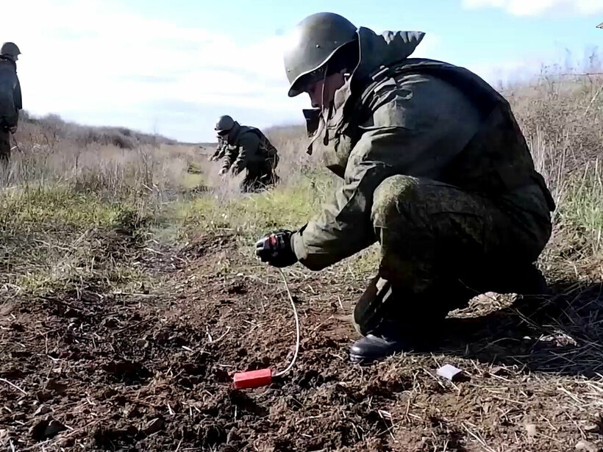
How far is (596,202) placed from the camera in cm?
354

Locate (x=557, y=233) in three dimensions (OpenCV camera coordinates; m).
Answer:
(1.50, 0.04, 3.53)

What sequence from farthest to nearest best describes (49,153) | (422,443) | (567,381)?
1. (49,153)
2. (567,381)
3. (422,443)

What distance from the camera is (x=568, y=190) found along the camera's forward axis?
12.8ft

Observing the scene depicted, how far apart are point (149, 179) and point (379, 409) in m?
6.27

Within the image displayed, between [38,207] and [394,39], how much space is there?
4.15 metres

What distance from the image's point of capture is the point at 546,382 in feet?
7.00

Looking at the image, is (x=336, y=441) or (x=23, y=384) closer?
(x=336, y=441)

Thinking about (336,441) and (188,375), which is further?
(188,375)

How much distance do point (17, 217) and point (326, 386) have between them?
3.58 m

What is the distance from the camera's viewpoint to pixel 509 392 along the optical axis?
206cm

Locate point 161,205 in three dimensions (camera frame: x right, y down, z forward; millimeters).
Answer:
(-1570, -231, 6442)

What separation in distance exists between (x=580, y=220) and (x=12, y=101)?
7.30 m

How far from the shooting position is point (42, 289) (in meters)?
3.27

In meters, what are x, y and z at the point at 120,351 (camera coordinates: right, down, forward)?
(-0.81, 0.56, 2.56)

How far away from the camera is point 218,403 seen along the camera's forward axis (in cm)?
202

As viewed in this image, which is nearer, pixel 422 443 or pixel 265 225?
pixel 422 443

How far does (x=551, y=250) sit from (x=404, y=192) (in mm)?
1654

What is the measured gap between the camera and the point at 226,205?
21.3ft

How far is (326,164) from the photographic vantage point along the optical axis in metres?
2.70

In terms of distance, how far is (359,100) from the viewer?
7.79ft

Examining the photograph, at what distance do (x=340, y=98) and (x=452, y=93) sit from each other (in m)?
0.45

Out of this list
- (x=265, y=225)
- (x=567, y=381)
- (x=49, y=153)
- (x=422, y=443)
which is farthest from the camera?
(x=49, y=153)
